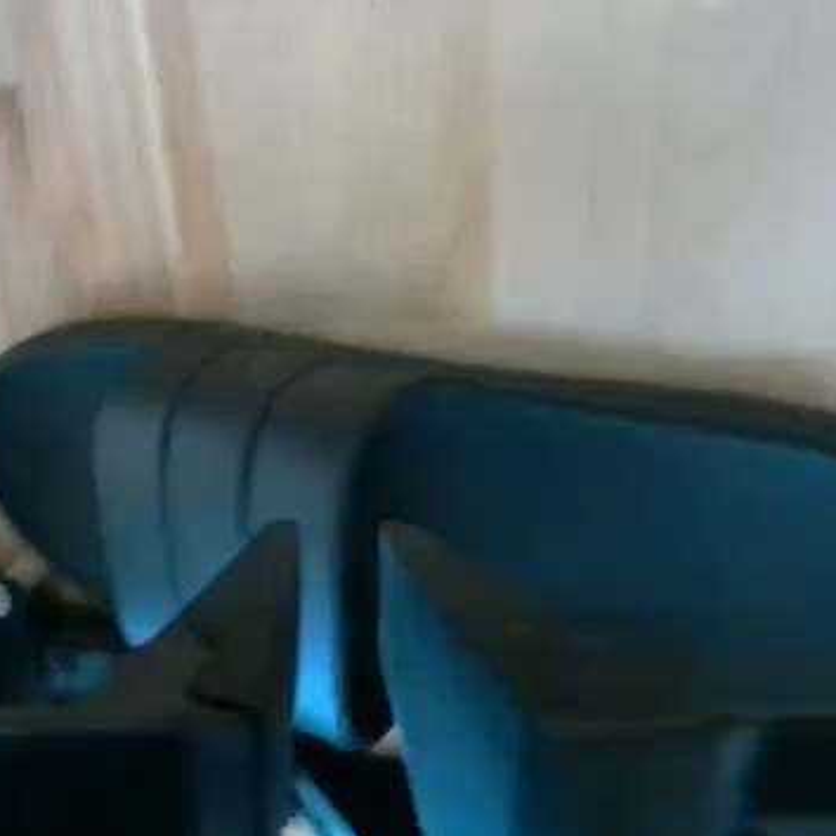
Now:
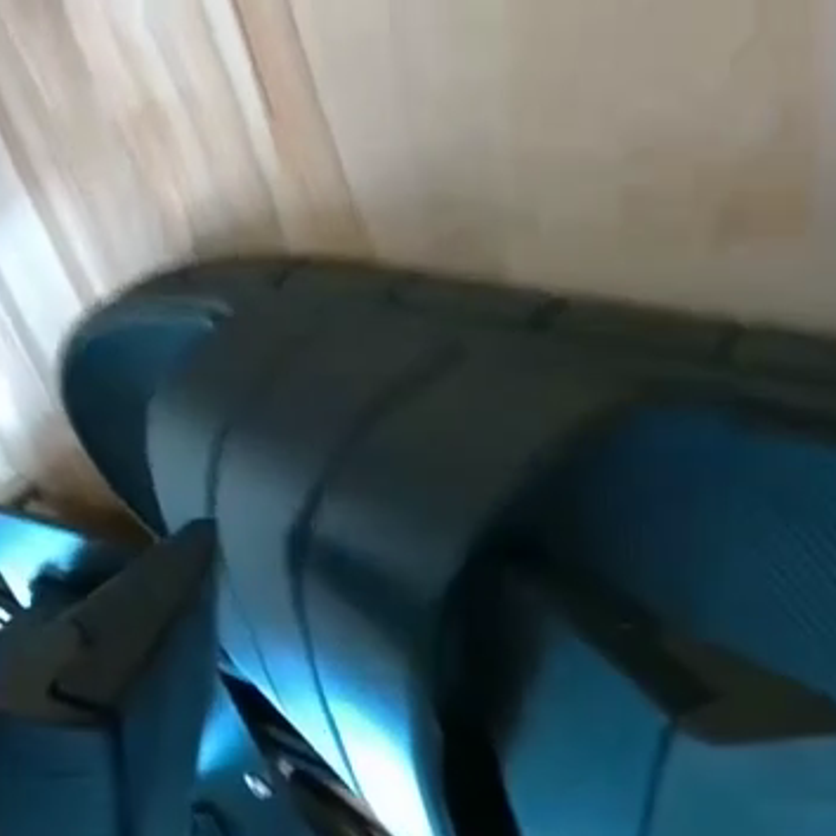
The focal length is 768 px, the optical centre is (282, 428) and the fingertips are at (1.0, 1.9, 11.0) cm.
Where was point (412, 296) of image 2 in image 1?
[275, 342]
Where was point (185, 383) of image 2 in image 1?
[130, 388]
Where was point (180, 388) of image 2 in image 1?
[127, 391]
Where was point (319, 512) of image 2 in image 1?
[256, 453]
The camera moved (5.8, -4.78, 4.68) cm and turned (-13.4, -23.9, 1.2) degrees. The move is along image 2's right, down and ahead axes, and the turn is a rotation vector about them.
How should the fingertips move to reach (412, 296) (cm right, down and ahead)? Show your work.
In image 1: (275, 342)
Lens distortion: small
Corrected for the turn = (275, 342) rotated by (13.4, 23.9, -1.2) degrees = (621, 128)
Parallax in x = 621 − 412 = 209 px
Pixels from centre = 621 − 282 = 339 px
Depth = (focal length × move right − pixels from centre × move ahead) / parallax = (768 × 5.8 − 339 × 4.68) / 209 = (4454.4 − 1586.52) / 209 = 2867.88 / 209 = 13.7 cm
Right of the camera = (x − centre x) × depth / focal length = (412 − 282) × 13.7 / 768 = 2.3 cm
Down from the camera = (y − centre y) × depth / focal length = (296 − 428) × 13.7 / 768 = -2.4 cm
From the fingertips = (right, down, depth) − fingertips = (2.3, -2.4, 13.7) − (1.0, 1.9, 11.0) = (1.3, -4.3, 2.7) cm
Between the fingers? no
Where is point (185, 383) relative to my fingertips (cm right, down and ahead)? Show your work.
In image 1: (130, 388)
Lens distortion: small
Corrected for the turn = (130, 388) rotated by (13.4, 23.9, -1.2) degrees = (454, 199)
Parallax in x = 454 − 185 = 269 px
Pixels from centre = 454 − 282 = 172 px
Depth = (focal length × move right − pixels from centre × move ahead) / parallax = (768 × 5.8 − 172 × 4.68) / 269 = (4454.4 − 804.96) / 269 = 3649.44 / 269 = 13.6 cm
Right of the camera = (x − centre x) × depth / focal length = (185 − 282) × 13.6 / 768 = -1.7 cm
Down from the camera = (y − centre y) × depth / focal length = (383 − 428) × 13.6 / 768 = -0.8 cm
From the fingertips = (right, down, depth) − fingertips = (-1.7, -0.8, 13.6) − (1.0, 1.9, 11.0) = (-2.7, -2.7, 2.6) cm
Between the fingers? no
